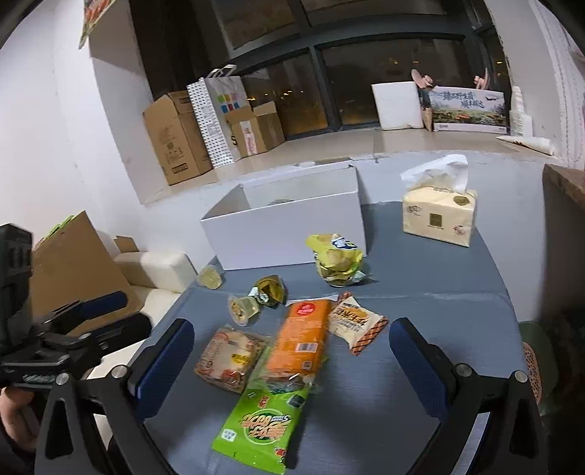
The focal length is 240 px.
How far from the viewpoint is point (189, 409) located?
0.213 meters

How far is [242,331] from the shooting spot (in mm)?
312

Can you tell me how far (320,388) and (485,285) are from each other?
270 millimetres

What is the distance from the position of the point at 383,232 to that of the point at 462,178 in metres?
0.188

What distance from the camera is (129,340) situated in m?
0.111

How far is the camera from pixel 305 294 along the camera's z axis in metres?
0.349

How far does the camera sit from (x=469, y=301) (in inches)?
9.59

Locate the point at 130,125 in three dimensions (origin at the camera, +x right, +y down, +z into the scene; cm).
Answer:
(-70.1, -50.5, 77.0)

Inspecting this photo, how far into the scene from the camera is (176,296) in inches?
35.36

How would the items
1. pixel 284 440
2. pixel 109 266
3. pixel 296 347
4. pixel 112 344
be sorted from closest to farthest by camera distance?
pixel 112 344
pixel 284 440
pixel 296 347
pixel 109 266

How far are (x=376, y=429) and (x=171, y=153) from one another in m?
1.096

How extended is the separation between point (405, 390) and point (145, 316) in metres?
0.242

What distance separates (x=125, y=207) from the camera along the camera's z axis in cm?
92.1

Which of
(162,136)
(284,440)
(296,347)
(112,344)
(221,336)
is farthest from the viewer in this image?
(162,136)

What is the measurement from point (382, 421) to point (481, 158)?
1.760 feet

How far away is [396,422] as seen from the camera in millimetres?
157

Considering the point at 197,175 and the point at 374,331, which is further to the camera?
the point at 197,175

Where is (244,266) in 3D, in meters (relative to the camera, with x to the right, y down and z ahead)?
(-0.093, 0.055, 0.453)

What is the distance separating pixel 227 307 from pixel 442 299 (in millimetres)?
330

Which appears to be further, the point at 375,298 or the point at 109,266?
the point at 109,266

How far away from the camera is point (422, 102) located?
626 millimetres

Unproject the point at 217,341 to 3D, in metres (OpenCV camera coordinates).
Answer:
(-0.101, 0.140, 0.286)

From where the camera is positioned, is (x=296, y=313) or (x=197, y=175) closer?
(x=296, y=313)
